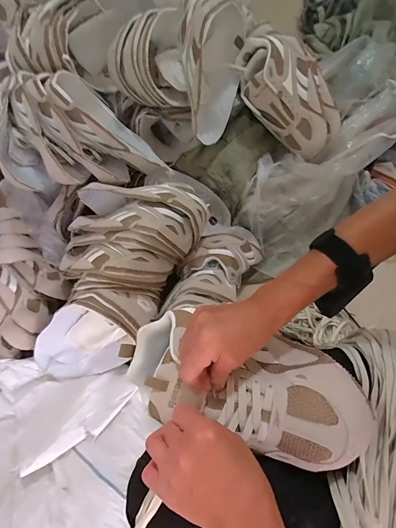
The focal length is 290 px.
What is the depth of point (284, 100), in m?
0.650
